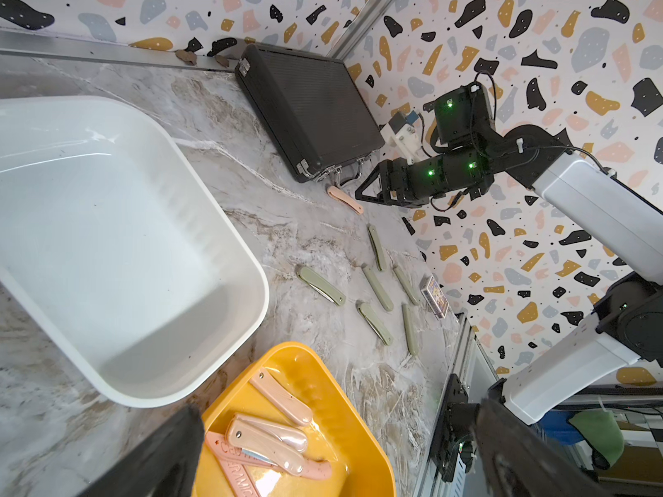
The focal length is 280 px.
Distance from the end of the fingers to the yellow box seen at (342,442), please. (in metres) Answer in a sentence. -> The yellow box lies roughly 0.312 m from the fingertips.
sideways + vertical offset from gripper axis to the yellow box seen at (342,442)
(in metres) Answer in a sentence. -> The in-plane displacement from the gripper axis to the yellow box seen at (342,442) amounts to 0.004 m right and 0.269 m down.
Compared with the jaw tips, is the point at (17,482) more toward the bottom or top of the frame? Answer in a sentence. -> The point at (17,482) is nearer the bottom of the frame than the jaw tips.
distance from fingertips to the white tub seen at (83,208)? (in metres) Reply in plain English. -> Straight-line range from the fingertips to the white tub: 0.307 m.
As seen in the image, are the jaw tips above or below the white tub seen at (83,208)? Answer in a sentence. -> The jaw tips appear below the white tub seen at (83,208) in the image.
